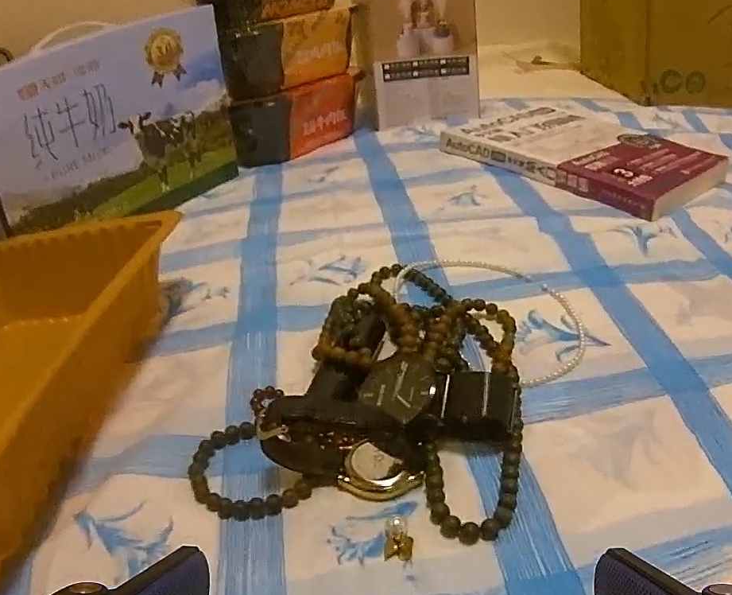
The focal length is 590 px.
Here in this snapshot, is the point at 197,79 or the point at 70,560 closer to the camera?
the point at 70,560

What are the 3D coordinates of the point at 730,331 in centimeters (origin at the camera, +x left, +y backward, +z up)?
(-22.4, -31.9, -1.2)

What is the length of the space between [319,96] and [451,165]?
190 mm

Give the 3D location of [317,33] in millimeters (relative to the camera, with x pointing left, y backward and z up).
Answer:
(58, -634, 306)

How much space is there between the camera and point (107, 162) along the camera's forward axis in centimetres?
50.6

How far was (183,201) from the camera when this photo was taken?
589 millimetres

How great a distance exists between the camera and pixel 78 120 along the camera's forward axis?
1.537ft

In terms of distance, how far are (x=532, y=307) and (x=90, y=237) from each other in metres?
0.30

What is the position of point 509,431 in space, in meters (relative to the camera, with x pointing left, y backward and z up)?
(-0.064, -0.255, -0.059)

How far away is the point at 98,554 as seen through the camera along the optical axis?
0.736 feet

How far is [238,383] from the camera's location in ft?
1.06

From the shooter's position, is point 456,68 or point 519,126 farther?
point 456,68

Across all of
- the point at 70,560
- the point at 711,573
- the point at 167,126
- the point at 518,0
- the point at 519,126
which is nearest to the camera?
the point at 711,573

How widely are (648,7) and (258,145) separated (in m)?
0.60

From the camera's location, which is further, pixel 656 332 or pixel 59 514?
pixel 656 332

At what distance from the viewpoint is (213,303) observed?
40.5 cm

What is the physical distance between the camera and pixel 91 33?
1.534 ft

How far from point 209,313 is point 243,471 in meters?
0.15

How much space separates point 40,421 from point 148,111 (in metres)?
0.37

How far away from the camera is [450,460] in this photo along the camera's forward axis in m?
0.26

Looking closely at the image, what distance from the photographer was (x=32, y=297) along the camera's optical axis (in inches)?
16.39

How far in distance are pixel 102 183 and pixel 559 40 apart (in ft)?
3.70

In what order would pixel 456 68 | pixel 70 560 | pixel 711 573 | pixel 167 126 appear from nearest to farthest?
pixel 711 573
pixel 70 560
pixel 167 126
pixel 456 68
